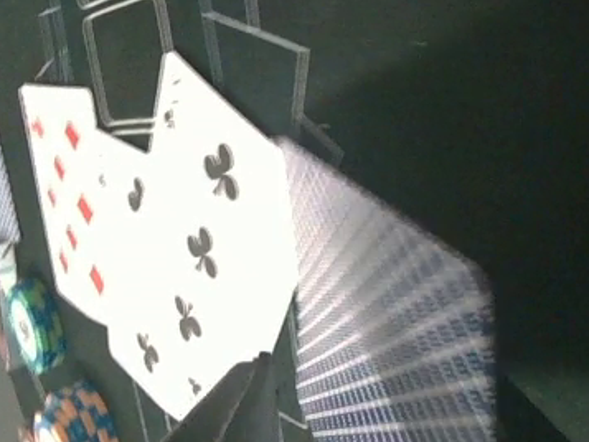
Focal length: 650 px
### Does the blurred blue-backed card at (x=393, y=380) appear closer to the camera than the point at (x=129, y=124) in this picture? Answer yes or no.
yes

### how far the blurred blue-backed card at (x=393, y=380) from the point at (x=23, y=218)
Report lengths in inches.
~9.2 in

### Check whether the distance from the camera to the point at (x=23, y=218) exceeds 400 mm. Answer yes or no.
no

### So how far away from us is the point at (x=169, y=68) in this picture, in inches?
~6.5 in

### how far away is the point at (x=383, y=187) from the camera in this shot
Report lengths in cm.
~12.0 cm

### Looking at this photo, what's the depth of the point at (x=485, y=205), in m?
~0.103 m

